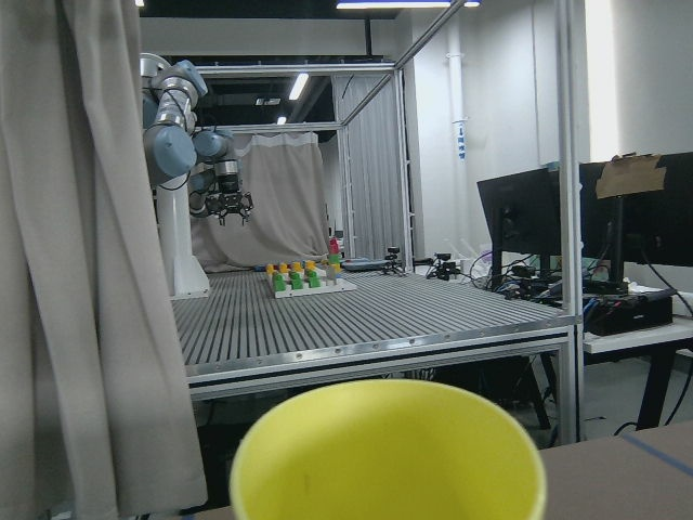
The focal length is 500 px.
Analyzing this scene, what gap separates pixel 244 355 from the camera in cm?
100.0

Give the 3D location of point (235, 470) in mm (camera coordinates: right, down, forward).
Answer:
(-27, 50, 121)

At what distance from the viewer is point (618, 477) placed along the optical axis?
40.3 centimetres

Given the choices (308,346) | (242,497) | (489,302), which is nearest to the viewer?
(242,497)

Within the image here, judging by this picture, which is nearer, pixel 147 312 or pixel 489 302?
pixel 147 312

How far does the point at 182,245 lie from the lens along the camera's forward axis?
197.7 cm

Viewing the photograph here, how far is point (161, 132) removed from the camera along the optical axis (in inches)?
47.65

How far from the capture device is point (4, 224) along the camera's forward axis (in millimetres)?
809

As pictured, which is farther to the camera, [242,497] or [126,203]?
[126,203]

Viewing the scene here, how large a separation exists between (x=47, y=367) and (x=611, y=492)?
0.856 metres

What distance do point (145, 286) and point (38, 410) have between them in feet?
0.911

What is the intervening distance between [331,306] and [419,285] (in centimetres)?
41.0

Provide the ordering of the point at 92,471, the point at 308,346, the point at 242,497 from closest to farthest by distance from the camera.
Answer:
the point at 242,497, the point at 92,471, the point at 308,346

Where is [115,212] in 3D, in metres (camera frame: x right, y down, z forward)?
(-0.394, -0.085, 0.856)

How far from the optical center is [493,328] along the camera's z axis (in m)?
1.077

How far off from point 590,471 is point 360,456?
13.55 inches

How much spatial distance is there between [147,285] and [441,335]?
1.906 ft

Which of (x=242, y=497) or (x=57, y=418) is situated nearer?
(x=242, y=497)

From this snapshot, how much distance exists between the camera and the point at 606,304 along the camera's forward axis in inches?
47.27

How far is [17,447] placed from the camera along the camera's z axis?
82.7 cm

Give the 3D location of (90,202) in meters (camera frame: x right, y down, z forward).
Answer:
(-0.448, -0.106, 0.879)

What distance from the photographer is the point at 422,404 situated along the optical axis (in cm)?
15.9

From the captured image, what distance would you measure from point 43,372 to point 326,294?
39.40 inches
